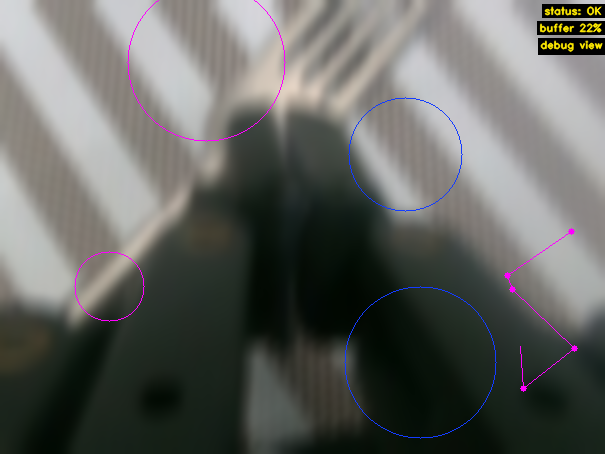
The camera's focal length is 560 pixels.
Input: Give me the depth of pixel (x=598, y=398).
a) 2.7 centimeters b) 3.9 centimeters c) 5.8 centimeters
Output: c)
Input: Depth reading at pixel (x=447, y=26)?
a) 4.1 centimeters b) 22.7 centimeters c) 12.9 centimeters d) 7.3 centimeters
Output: c)
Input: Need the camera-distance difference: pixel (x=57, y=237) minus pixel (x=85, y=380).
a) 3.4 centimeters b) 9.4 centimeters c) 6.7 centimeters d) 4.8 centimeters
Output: d)
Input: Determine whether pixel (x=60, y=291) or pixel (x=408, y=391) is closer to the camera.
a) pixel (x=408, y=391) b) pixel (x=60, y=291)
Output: a)
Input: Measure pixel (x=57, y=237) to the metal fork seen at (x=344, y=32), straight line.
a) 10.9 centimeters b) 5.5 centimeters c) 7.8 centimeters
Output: c)
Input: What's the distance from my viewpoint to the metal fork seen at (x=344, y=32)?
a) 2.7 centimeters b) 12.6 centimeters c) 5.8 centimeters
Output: b)
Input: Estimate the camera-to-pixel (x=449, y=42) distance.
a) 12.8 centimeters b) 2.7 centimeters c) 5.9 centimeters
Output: a)
